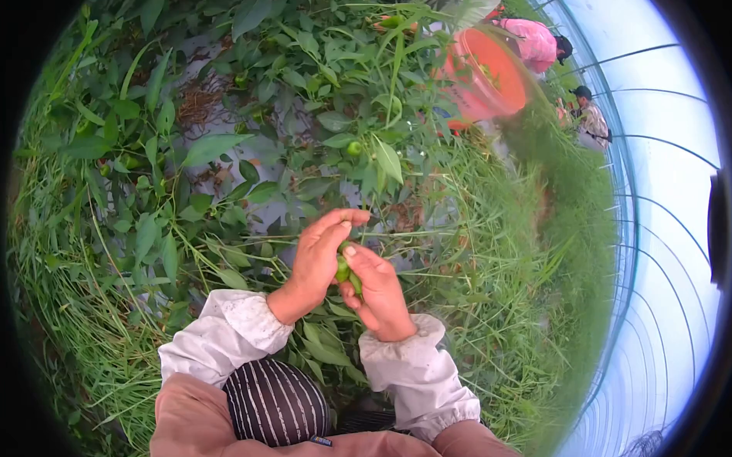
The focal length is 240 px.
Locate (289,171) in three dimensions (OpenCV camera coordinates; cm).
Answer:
(-11.2, -8.5, 32.9)

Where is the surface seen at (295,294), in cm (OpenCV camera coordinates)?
(-8.4, 7.8, 26.7)

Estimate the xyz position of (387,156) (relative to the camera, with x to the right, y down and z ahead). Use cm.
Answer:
(2.0, -6.8, 21.5)

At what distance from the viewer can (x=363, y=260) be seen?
0.293m

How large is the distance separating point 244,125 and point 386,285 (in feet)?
1.350

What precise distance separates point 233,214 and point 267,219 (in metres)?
0.218

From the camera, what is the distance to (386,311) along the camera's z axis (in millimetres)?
289

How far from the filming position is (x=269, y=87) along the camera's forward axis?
282 mm

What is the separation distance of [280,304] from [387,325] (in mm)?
139

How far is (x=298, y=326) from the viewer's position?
1.112 feet

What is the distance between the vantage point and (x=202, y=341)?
211mm

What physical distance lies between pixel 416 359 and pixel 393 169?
234 millimetres

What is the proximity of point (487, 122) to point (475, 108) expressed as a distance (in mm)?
412

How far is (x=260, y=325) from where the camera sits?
0.250 metres

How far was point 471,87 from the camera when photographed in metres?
0.508

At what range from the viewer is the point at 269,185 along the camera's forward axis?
1.035 feet

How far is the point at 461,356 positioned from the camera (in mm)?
592
